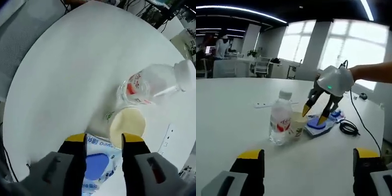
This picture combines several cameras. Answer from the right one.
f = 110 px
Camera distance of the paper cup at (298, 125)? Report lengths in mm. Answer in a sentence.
The distance from the camera to the paper cup at (298, 125) is 328 mm.
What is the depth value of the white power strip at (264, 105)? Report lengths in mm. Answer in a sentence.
The camera sees the white power strip at (264, 105) at a depth of 539 mm.
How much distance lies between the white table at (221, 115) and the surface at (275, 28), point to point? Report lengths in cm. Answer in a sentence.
The direct distance between the white table at (221, 115) and the surface at (275, 28) works out to 586.2 cm.
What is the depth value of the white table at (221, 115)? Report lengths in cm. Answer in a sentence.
The estimated depth of the white table at (221, 115) from the camera is 36.1 cm.
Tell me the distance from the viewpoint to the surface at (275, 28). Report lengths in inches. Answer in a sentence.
The camera sees the surface at (275, 28) at a depth of 187.2 in.
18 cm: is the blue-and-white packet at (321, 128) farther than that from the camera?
yes
